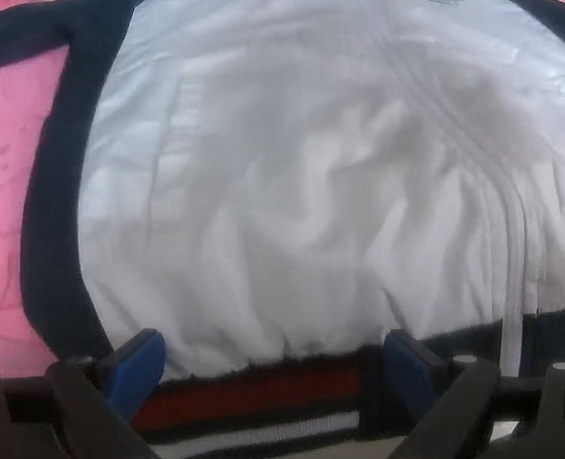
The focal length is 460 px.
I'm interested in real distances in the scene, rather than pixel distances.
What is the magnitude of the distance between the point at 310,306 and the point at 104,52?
0.814 ft

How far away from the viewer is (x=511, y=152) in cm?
21.2

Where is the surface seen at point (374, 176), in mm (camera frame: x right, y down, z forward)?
(40, -23, 196)

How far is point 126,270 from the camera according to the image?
16.9cm

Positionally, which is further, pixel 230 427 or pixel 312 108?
pixel 312 108

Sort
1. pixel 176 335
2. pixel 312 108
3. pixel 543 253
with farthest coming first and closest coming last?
pixel 312 108 > pixel 543 253 > pixel 176 335

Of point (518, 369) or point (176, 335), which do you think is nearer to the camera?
point (176, 335)

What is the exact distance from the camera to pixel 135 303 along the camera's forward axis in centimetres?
16.3

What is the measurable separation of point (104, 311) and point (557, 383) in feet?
0.49

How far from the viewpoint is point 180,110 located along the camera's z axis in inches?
9.38

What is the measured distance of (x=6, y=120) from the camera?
262mm

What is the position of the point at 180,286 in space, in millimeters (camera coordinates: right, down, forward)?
(-37, 21, 164)

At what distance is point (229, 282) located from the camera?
0.538 feet

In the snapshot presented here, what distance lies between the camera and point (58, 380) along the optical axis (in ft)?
0.28

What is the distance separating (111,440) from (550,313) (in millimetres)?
195

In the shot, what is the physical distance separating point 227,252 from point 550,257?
0.469 ft

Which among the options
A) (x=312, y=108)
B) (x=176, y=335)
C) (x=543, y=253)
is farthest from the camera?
(x=312, y=108)

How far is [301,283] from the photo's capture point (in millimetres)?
164

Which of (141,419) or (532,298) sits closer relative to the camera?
(141,419)

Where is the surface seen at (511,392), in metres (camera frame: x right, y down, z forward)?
(0.049, 0.035, 0.085)

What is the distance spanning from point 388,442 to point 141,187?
15.7 cm

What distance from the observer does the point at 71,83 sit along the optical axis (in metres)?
0.26

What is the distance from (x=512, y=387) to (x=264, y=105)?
194 millimetres
